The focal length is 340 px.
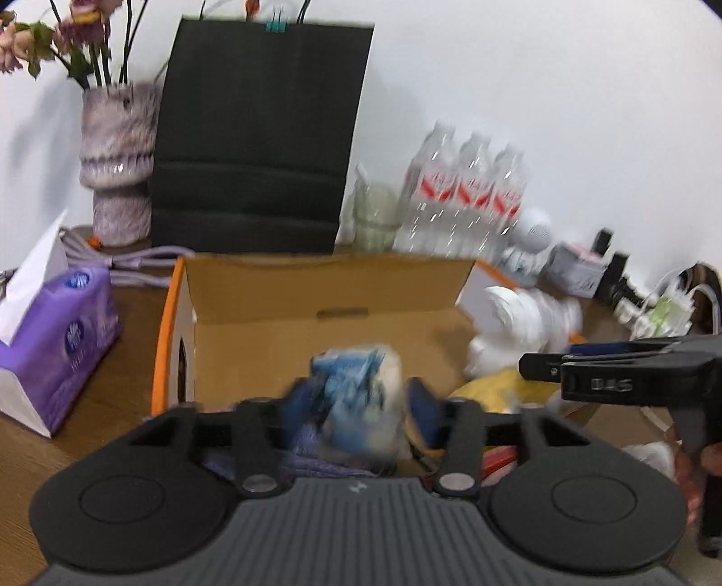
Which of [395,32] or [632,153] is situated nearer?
[395,32]

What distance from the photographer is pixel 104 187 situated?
343 millimetres

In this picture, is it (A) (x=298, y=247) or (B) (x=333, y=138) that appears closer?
(B) (x=333, y=138)

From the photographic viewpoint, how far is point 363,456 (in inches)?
5.09

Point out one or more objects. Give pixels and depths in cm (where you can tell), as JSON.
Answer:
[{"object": "cardboard box", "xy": [316, 279], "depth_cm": 31.4}, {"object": "black paper bag", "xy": [257, 149], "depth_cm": 36.5}, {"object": "blurred blue-and-white packet", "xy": [361, 387], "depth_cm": 13.9}, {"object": "purple tissue box", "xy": [58, 343]}]

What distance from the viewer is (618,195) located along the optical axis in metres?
0.55

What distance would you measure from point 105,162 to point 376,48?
418 mm

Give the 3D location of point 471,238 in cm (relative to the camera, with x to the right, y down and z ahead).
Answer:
(18.5, -10.7, 53.7)

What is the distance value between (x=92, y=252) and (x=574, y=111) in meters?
0.82

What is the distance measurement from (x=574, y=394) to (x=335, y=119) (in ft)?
1.20

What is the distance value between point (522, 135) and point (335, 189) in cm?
35.5

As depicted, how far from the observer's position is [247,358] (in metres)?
0.28

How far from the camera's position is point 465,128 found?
0.47 m

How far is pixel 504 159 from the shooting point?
0.48 metres

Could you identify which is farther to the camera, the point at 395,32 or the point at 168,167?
the point at 395,32

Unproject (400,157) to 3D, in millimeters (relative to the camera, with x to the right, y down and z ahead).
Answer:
(63, -228, 497)

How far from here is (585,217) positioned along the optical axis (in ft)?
1.88

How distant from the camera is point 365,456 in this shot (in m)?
0.13
